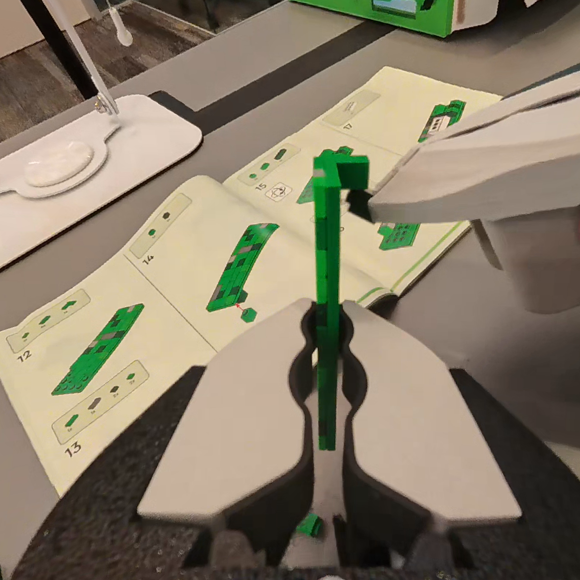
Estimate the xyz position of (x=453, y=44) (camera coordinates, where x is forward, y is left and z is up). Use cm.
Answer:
(38.3, -16.0, 22.7)

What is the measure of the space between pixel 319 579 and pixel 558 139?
96 millimetres

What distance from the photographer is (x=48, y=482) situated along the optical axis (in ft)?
0.648

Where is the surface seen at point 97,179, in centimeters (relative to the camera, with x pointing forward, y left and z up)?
(36.6, 15.8, 8.9)

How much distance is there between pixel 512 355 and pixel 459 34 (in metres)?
0.356

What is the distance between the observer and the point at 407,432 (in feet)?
0.241

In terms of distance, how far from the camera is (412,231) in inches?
9.44

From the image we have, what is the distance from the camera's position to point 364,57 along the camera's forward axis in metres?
0.406

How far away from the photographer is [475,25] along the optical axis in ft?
1.239

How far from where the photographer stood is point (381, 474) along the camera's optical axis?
0.065 meters

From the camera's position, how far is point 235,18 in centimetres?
262.0

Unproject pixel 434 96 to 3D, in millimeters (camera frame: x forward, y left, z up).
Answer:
(330, -124, 156)

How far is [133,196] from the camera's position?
0.345 metres

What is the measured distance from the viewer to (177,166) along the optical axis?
1.180 feet
